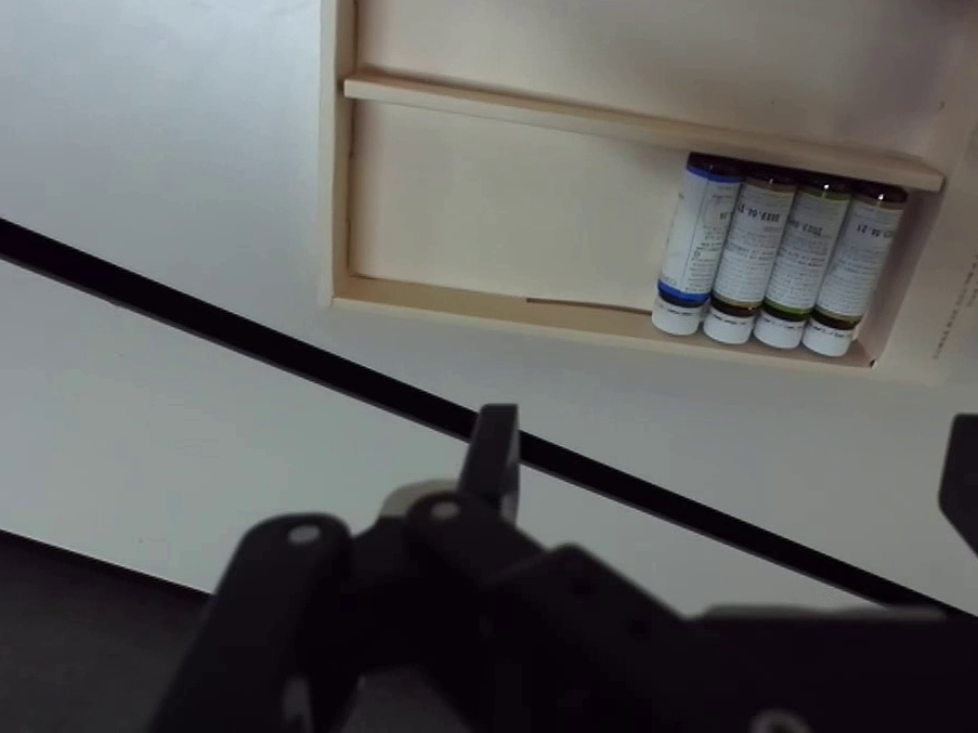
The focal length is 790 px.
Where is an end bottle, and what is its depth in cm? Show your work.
Location: (698, 236)
Opposite edges: (672, 335), (718, 158)
Apparent span = √((718 − 672)² + (335 − 158)²) = 183 px
True span ≈ 8.0 cm
Depth = focal length × true span / apparent span = 790 × 8.0 / 183 = 34.5 cm
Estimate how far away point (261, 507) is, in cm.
41.5
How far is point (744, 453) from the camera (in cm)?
42.1
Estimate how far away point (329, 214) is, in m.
0.316
